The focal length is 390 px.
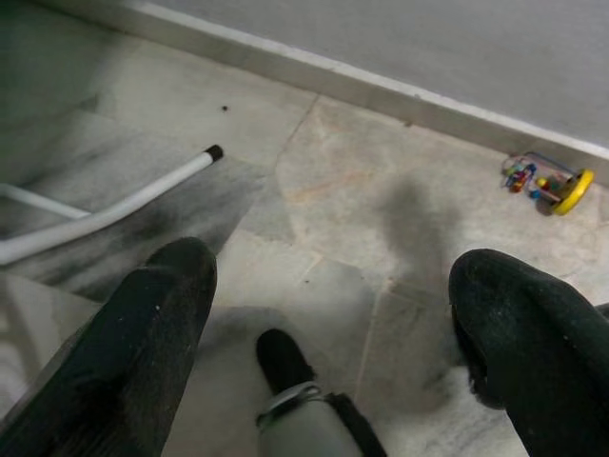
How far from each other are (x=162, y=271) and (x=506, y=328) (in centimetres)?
7.0

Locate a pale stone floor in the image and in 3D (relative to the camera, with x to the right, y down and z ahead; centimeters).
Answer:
[381, 190], at (12.9, -6.6, 70.0)

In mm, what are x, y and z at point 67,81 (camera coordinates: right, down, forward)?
(-532, -319, 839)

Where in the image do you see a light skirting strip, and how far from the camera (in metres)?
[381,90], 0.661 metres

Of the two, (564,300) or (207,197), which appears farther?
(207,197)

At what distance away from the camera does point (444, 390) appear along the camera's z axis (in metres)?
0.631

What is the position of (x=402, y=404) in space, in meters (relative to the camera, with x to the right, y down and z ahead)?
(0.152, 0.288, 0.626)

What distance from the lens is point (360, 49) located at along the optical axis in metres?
0.594

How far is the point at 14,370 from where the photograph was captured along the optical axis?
0.637 m

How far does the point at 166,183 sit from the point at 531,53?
0.560 m

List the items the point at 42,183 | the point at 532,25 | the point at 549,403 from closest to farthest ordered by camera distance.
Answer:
the point at 549,403 → the point at 532,25 → the point at 42,183

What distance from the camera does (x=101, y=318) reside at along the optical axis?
6.3 cm

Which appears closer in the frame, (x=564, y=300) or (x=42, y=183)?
(x=564, y=300)

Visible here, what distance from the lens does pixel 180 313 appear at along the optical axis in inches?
2.88

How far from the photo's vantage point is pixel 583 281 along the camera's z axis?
2.213ft

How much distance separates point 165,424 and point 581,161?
0.780m

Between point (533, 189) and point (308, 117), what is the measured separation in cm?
43.2

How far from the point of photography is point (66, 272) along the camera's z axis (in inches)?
26.85

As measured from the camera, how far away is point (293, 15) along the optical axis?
1.877 ft
